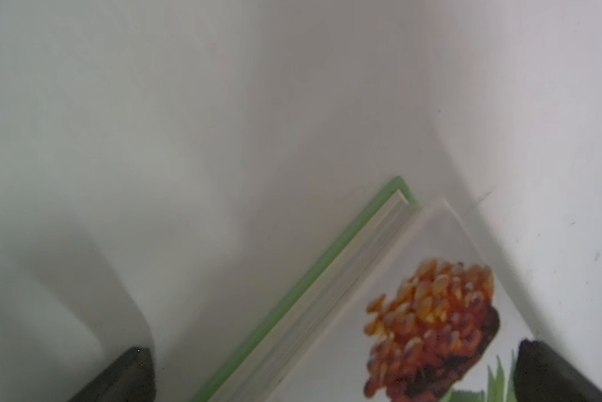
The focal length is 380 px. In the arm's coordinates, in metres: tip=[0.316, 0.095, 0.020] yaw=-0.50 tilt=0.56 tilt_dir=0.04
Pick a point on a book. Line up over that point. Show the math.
Book: at (363, 394)
Going straight down, the gripper lands at: (337, 363)
Offset right in the image ≈ 0.004 m
Offset up in the image ≈ -0.005 m
Image right, in the arm's axes = (cos(yaw), sin(yaw)) = (cos(-0.50), sin(-0.50)) = (0.878, -0.479)
Image up, in the arm's axes = (-sin(yaw), cos(yaw)) = (0.479, 0.878)
Move = offset right × image right + offset up × image up = 0.004 × (0.878, -0.479) + (-0.005) × (0.479, 0.878) = (0.001, -0.006) m
Target = tip + move = (0.316, 0.095) + (0.001, -0.006) = (0.317, 0.089) m
Length of the move = √(0.001² + (-0.006)²) = 0.006 m
Lined up before the move (within 0.02 m)? 0.006 < 0.02, so yes
